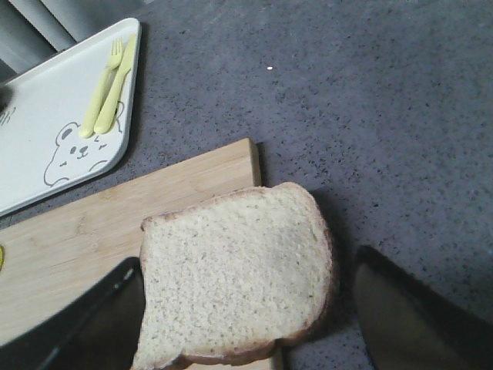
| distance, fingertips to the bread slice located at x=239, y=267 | 122 millimetres. |
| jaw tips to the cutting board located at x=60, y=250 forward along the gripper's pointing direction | 199 millimetres. |
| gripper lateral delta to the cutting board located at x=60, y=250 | Left: 170 millimetres. |
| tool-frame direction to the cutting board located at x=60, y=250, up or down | Down. |
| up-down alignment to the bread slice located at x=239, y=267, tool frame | Down: 65 millimetres. |
